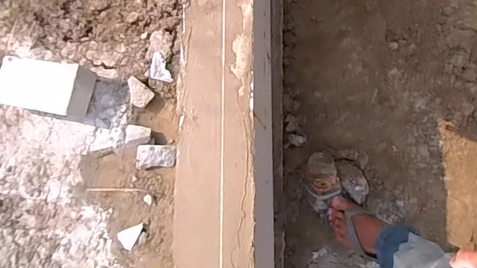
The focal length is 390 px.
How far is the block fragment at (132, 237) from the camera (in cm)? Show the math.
Edges: (117, 240), (144, 226)
True size ≈ 7.2 cm
Size in the image = √((144 − 117)² + (240 − 226)²) = 30 px
Distance from the camera = focal length × true size / size in the image = 390 × 7.2 / 30 = 93.6 cm
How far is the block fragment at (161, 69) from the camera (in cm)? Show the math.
Edges: (158, 51), (158, 81)
True size ≈ 7.6 cm
Size in the image = 81 − 51 = 30 px
Distance from the camera = focal length × true size / size in the image = 390 × 7.6 / 30 = 98.8 cm
